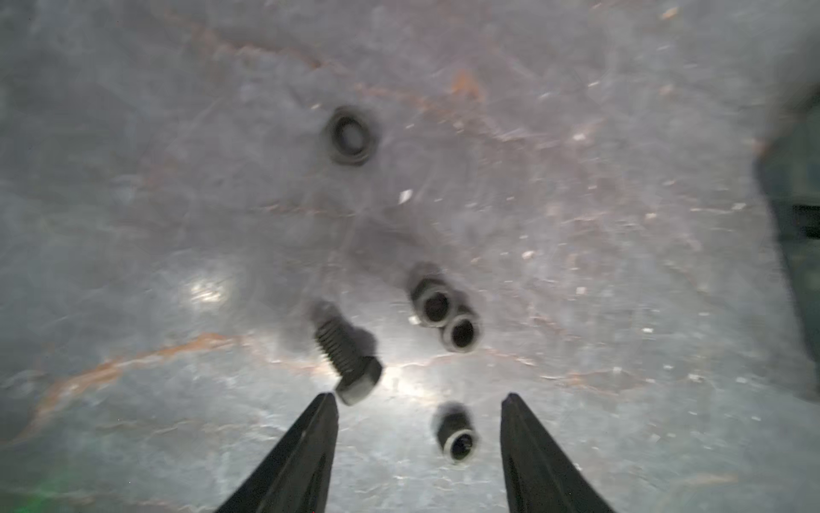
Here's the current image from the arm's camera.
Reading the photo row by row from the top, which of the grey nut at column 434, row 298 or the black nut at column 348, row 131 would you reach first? the black nut
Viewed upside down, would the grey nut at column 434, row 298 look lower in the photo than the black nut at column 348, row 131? no
